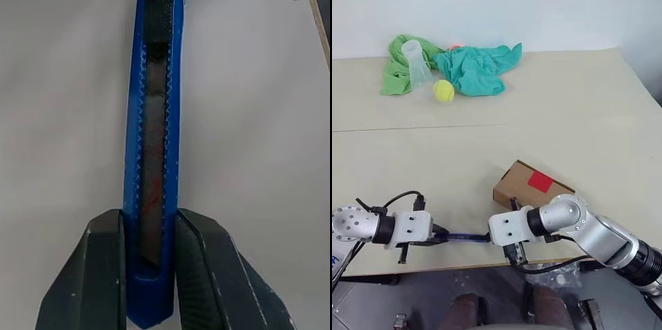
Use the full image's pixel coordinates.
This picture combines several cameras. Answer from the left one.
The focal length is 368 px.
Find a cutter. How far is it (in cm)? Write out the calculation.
Pixel: (150, 158)
Edge pixels: (125, 149), (179, 152)
Size in pixels = sqrt((179 - 125)^2 + (152 - 149)^2) = 54 px
Real size: about 1.5 cm
Depth = focal length * real size / size in pixels = 368 * 1.5 / 54 = 10.2 cm
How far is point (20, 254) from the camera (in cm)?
10.5
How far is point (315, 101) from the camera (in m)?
0.111
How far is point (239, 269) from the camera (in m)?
0.069
